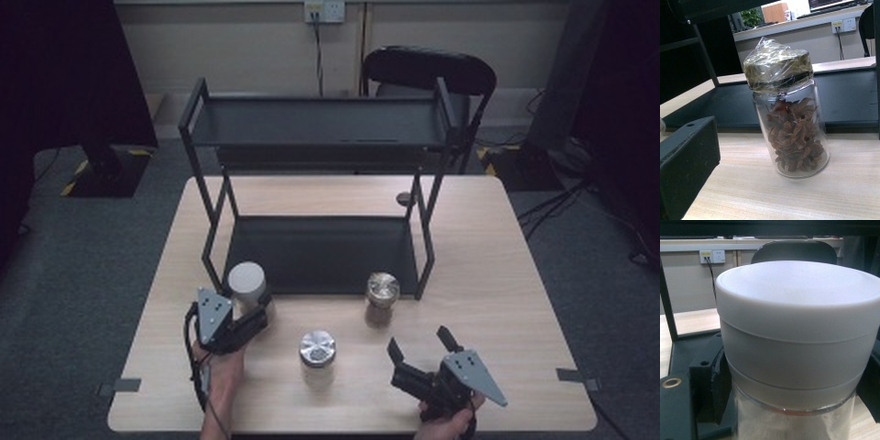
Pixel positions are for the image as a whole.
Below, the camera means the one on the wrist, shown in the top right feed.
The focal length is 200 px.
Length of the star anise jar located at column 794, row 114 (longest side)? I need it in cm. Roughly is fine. 14
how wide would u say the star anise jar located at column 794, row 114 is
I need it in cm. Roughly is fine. 6
